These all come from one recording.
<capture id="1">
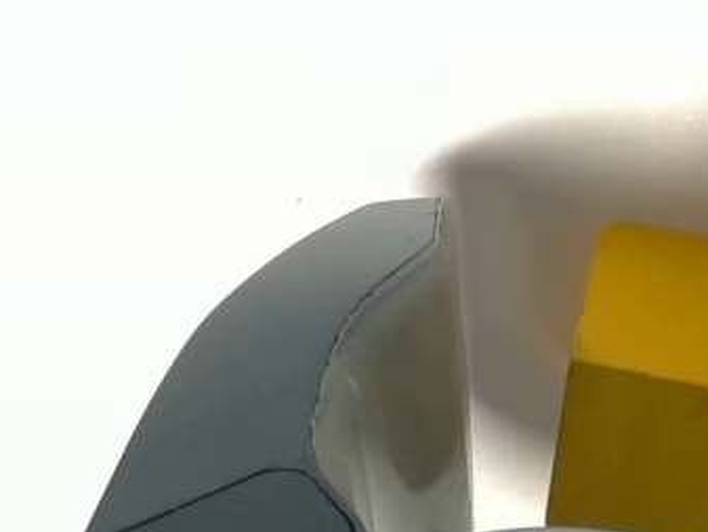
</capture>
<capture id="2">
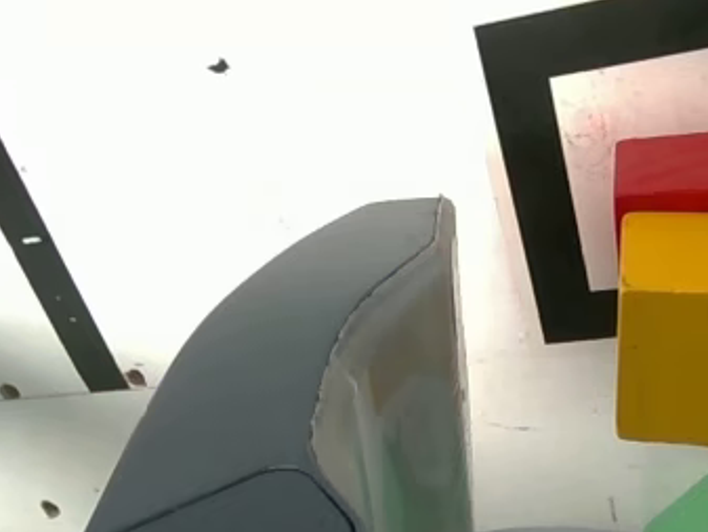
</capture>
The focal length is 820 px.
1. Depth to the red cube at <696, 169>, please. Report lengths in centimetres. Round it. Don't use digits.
twenty centimetres
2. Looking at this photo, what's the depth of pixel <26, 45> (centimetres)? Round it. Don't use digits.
twenty-eight centimetres
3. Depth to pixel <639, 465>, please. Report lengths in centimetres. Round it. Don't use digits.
twenty-eight centimetres
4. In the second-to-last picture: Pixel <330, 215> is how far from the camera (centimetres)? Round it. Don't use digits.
seventeen centimetres
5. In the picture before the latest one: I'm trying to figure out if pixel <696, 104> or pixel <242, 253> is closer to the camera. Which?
pixel <696, 104>
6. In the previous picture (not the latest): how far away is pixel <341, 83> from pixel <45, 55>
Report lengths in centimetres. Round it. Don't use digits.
six centimetres
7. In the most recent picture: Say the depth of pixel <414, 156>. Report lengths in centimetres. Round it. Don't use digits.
twenty-five centimetres
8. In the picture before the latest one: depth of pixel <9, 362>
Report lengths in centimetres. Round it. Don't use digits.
twenty-three centimetres
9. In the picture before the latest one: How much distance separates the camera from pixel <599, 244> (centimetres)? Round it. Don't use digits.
fourteen centimetres
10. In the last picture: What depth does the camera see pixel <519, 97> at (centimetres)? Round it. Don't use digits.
twenty-three centimetres
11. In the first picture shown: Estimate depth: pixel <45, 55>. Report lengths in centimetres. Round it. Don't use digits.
seventeen centimetres
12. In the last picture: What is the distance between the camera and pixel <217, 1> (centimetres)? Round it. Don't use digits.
twenty-five centimetres
